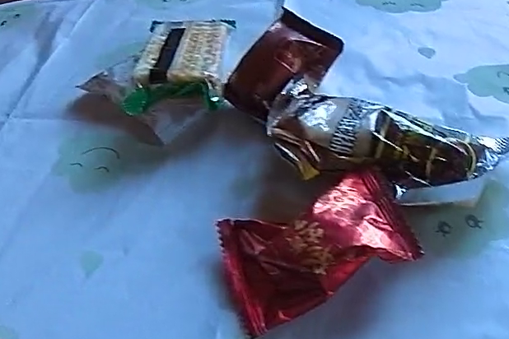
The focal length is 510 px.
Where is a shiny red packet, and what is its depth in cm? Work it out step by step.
Position in the image: (284, 269)
Edge pixels: (228, 283), (395, 202)
Span in the image = √((395 - 228)² + (283 - 202)²) = 186 px
Actual span ≈ 7.4 cm
Depth = focal length · actual span / span in the image = 510 · 7.4 / 186 = 20.3 cm
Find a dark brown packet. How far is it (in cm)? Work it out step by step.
Position in the image: (294, 46)
Edge pixels: (243, 111), (317, 26)
Span in the image = √((317 - 243)² + (111 - 26)²) = 113 px
Actual span ≈ 6.1 cm
Depth = focal length · actual span / span in the image = 510 · 6.1 / 113 = 27.5 cm
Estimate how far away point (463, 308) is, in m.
0.194
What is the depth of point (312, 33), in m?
0.258
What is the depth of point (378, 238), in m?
0.191
